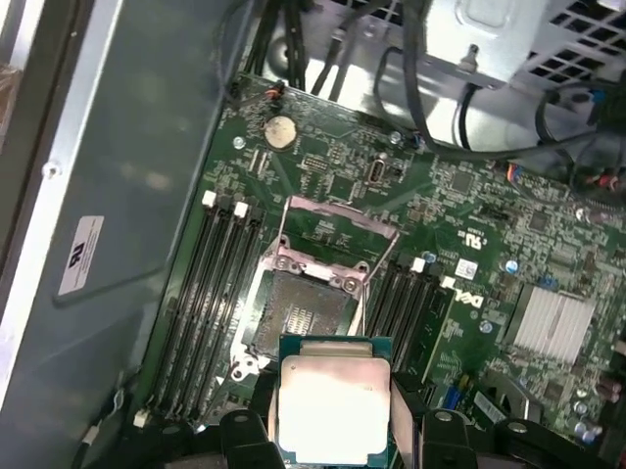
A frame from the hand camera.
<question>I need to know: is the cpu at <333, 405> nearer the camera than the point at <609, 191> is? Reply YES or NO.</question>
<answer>YES</answer>
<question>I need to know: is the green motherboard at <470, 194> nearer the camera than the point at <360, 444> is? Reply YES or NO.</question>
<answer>NO</answer>
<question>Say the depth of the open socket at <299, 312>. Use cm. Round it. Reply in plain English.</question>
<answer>It's about 26 cm away.</answer>
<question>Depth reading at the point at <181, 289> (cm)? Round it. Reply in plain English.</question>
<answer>It's 25 cm away.</answer>
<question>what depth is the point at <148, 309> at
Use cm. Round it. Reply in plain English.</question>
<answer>Maybe 24 cm.</answer>
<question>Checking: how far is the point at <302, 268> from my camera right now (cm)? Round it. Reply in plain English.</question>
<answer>Looks like 25 cm.</answer>
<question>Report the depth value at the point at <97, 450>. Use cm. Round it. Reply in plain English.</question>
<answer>23 cm, roughly.</answer>
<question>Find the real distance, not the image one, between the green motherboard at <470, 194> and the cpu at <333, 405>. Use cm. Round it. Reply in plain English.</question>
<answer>It's about 17 cm.</answer>
